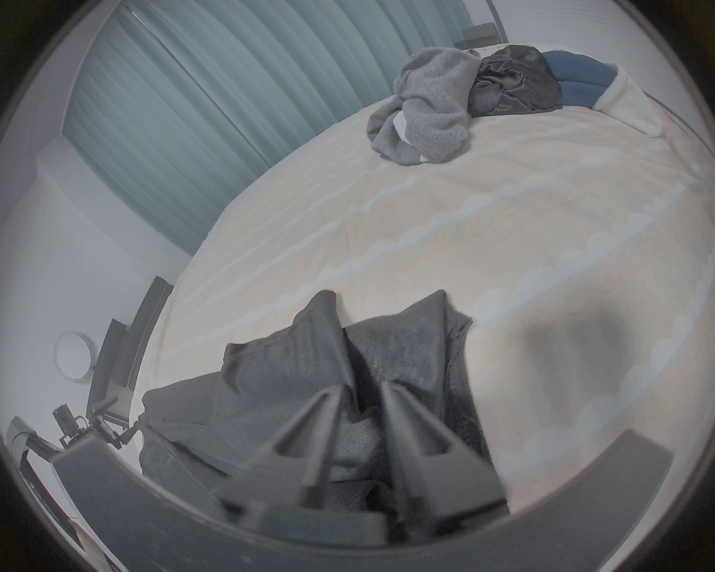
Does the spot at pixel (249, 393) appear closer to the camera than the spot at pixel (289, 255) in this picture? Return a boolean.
true
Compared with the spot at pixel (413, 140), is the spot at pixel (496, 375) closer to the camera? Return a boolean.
true
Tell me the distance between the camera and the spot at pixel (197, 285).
Depth: 432 millimetres.
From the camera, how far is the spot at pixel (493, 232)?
Approximately 112 millimetres.
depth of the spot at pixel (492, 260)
The depth is 104 millimetres.
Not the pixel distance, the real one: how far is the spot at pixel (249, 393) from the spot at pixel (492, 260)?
My estimate is 201 millimetres.
